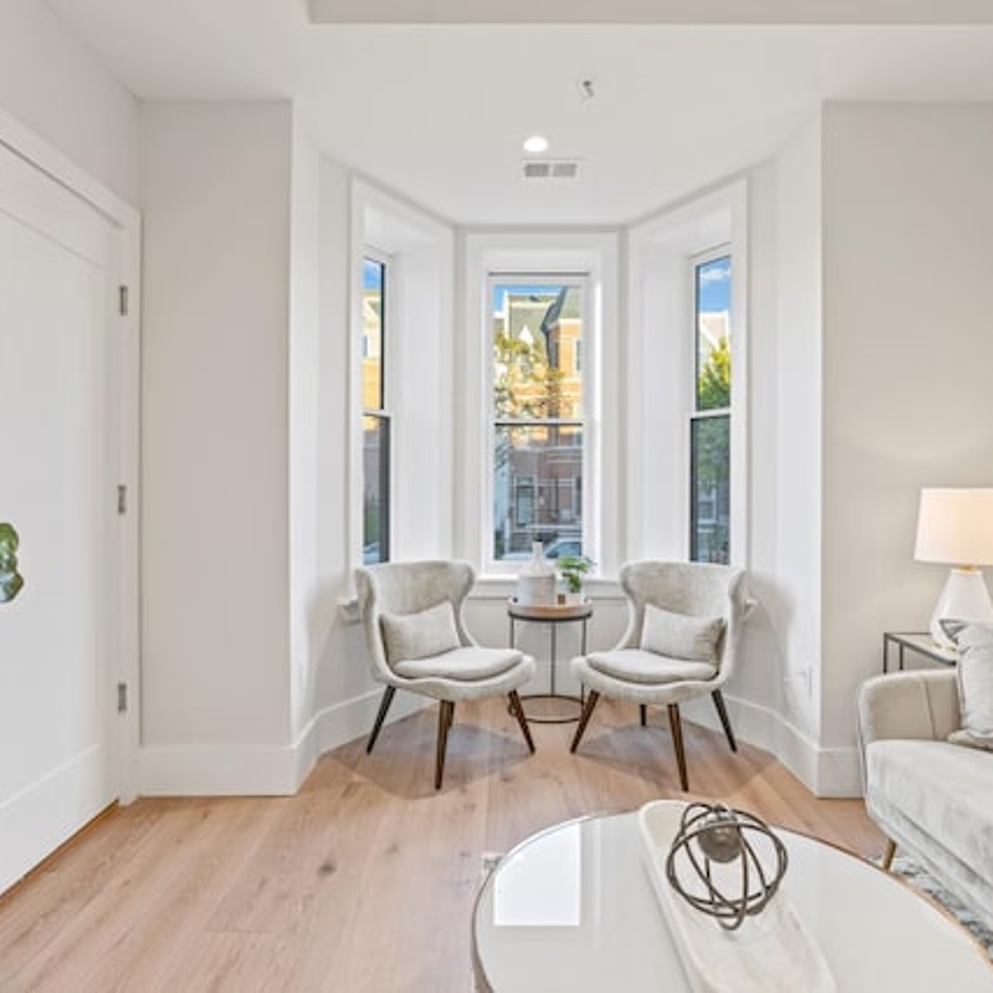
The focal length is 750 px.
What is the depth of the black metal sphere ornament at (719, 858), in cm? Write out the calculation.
Edges: (667, 849), (780, 889)
Physical size ≈ 22.6 cm
Size in the image = √((780 − 667)² + (889 − 849)²) = 120 px
Depth = focal length × physical size ÷ size in the image = 750 × 22.6 ÷ 120 = 141.2 cm
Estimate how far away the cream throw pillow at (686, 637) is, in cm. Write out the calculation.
Edges: (641, 627), (720, 643)
Physical size ≈ 35.8 cm
Size in the image = √((720 − 641)² + (643 − 627)²) = 81 px
Depth = focal length × physical size ÷ size in the image = 750 × 35.8 ÷ 81 = 331.5 cm
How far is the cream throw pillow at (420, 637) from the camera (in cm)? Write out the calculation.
Edges: (382, 641), (456, 624)
Physical size ≈ 34.4 cm
Size in the image = √((456 − 382)² + (641 − 624)²) = 76 px
Depth = focal length × physical size ÷ size in the image = 750 × 34.4 ÷ 76 = 339.5 cm
